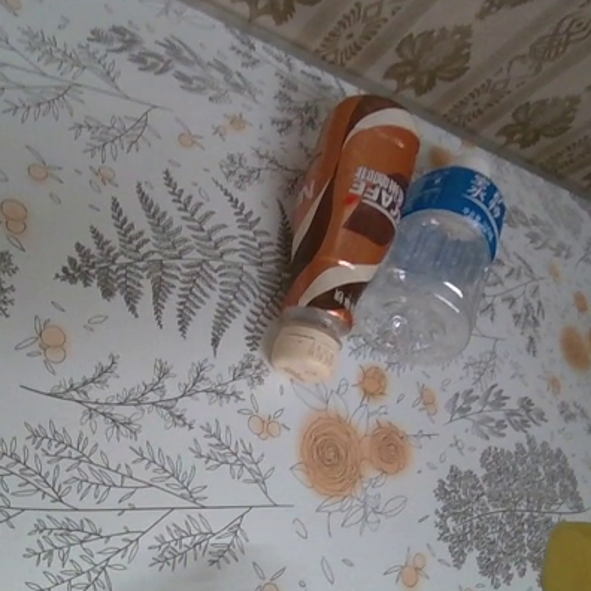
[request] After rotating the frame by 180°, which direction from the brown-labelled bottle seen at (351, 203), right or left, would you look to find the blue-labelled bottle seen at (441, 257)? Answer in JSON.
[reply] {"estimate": "left"}
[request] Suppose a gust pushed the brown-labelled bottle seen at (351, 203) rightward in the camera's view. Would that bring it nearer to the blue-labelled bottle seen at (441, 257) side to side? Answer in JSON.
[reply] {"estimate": "yes"}
